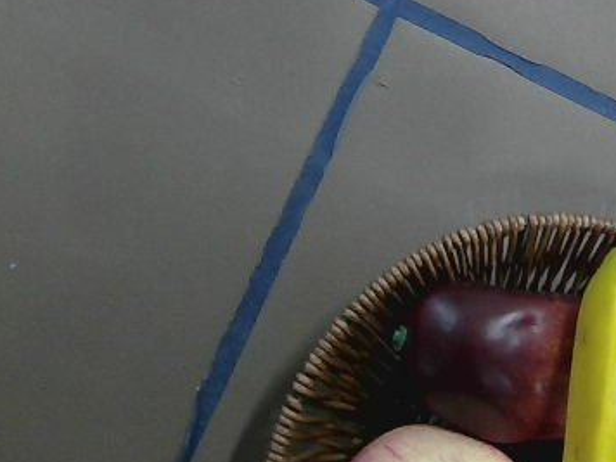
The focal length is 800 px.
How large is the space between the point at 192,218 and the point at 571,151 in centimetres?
17.5

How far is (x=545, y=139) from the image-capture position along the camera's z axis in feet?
1.188

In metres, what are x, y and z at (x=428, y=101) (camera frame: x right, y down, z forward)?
(0.055, -0.059, 0.358)

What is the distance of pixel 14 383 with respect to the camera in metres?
0.341

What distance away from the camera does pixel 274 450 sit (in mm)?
304

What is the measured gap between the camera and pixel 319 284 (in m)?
0.351

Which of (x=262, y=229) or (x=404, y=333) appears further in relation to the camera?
(x=262, y=229)

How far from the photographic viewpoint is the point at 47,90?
345 mm

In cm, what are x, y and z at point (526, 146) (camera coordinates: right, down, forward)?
(10.1, -3.9, 36.1)

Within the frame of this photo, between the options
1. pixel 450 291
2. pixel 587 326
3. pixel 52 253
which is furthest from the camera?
pixel 52 253

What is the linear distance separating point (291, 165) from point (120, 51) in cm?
8.8

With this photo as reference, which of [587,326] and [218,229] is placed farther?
[218,229]

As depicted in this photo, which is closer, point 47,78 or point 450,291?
point 450,291

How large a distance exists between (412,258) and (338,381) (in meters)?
0.057

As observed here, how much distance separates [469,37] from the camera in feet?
1.183

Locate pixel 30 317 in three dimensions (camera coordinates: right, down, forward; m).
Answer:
(-0.113, 0.035, 0.342)

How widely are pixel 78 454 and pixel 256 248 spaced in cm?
10.8

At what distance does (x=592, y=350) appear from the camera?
27.1 centimetres

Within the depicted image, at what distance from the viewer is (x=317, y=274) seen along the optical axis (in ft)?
1.152

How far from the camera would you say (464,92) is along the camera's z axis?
1.179 ft

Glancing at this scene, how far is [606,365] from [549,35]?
171mm

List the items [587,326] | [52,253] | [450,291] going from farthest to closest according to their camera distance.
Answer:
1. [52,253]
2. [450,291]
3. [587,326]

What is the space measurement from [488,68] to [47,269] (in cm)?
21.1
